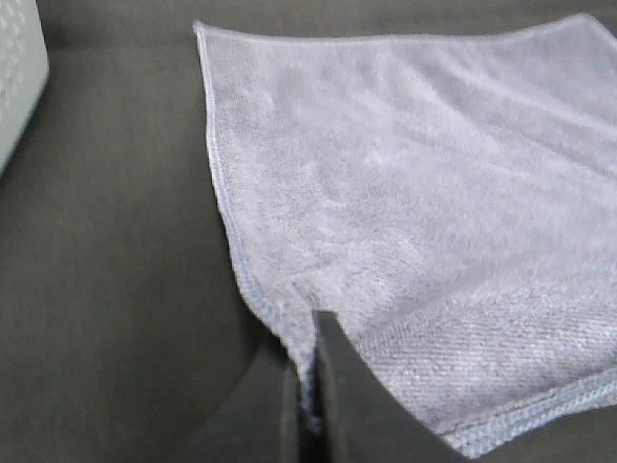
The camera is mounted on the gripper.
Measured in 3D, the distance from the spot at pixel [615, 155] to the spot at pixel [373, 139] is 161 millimetres.
The straight-line distance between the spot at pixel [449, 130] and the spot at pixel [411, 82] is 52 millimetres.
Measured in 3D, the distance from the spot at pixel [507, 313] to the spot at pixel [215, 69] is 236 millimetres.
The estimated depth of the spot at pixel [615, 155] from the camera is 343 millimetres.
The spot at pixel [507, 313] is at a depth of 239 millimetres.
The spot at pixel [449, 130] lies at roughly 341 millimetres from the camera.
